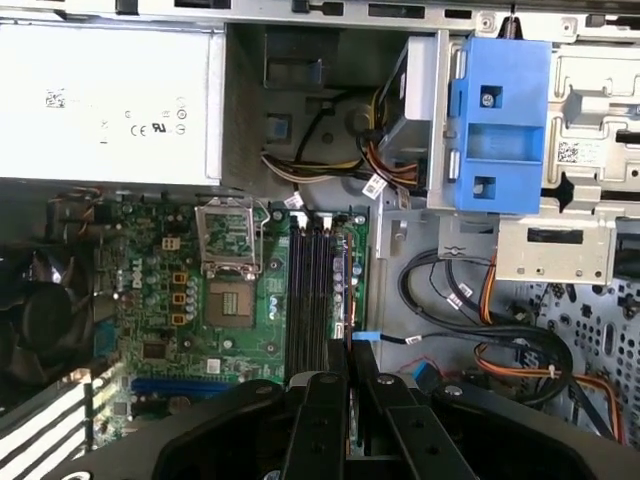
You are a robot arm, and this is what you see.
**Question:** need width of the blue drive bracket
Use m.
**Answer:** approximately 0.045 meters

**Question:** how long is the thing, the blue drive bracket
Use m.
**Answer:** approximately 0.083 meters

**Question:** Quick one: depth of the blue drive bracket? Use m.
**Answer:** approximately 0.188 meters

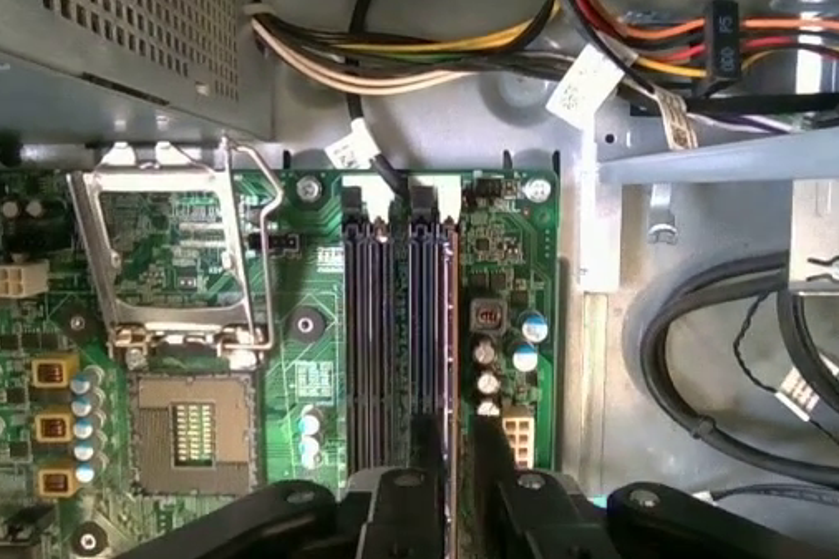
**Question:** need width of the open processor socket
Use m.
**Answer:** approximately 0.039 meters

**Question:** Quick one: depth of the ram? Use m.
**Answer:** approximately 0.193 meters

